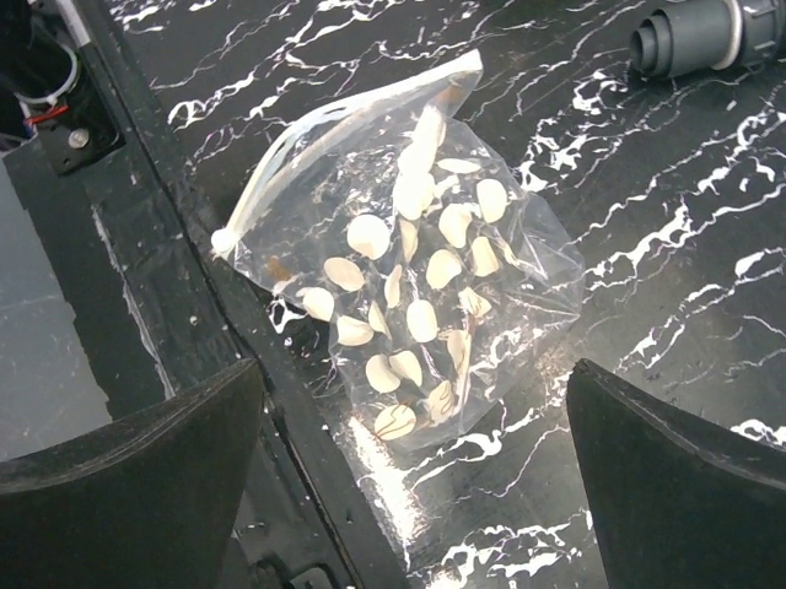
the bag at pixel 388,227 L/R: Left.
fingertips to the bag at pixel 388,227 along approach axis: 16.8 centimetres.
